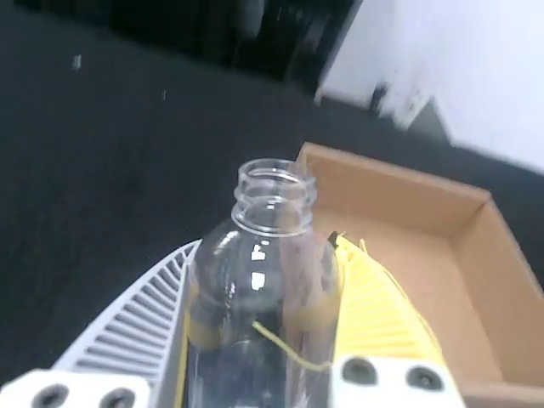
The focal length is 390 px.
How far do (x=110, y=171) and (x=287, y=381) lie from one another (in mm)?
235

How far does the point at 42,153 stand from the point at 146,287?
0.754 ft

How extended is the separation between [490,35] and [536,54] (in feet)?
0.509

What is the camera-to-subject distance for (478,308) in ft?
1.020

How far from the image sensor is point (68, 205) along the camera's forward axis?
257 mm

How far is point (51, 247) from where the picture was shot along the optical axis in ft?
0.764

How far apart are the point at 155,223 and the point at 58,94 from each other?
16.6 cm

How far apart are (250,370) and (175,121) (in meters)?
0.297

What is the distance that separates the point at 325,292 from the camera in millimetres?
104

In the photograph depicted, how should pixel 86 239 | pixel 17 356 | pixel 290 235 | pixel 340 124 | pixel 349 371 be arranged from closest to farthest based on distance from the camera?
pixel 349 371
pixel 290 235
pixel 17 356
pixel 86 239
pixel 340 124

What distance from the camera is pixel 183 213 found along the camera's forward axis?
28.1 cm

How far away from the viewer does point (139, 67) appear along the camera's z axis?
415 mm

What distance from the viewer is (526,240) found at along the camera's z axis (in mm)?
383

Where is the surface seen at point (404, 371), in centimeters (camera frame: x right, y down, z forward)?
(2.8, 3.4, 7.7)

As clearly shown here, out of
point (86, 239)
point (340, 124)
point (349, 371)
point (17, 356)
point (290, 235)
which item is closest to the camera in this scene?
point (349, 371)

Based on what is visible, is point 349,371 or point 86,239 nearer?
point 349,371

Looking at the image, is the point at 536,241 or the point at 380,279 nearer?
the point at 380,279

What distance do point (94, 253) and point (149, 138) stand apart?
0.126m

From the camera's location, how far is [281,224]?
0.341 feet

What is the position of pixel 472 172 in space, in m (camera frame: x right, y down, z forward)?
(0.248, -0.031, 0.459)

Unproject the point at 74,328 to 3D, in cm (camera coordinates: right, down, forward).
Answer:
(-9.9, 6.8, 20.5)

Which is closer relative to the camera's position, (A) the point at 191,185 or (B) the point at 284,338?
(B) the point at 284,338

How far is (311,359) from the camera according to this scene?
3.93 inches
